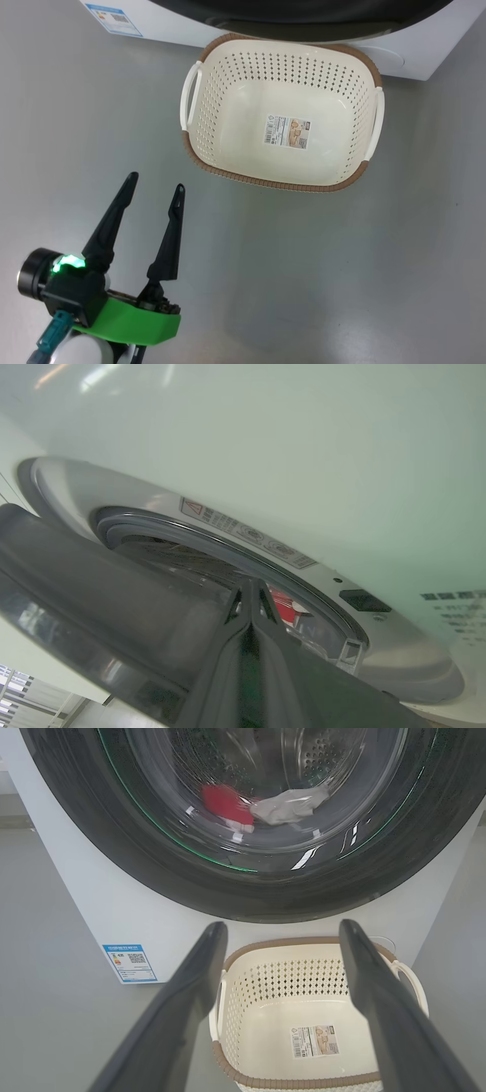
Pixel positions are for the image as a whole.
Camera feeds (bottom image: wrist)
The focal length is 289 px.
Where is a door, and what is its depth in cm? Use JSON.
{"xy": [82, 794], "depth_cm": 30.4}
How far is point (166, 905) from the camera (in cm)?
44.5
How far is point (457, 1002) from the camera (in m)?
0.548
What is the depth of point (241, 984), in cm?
49.9
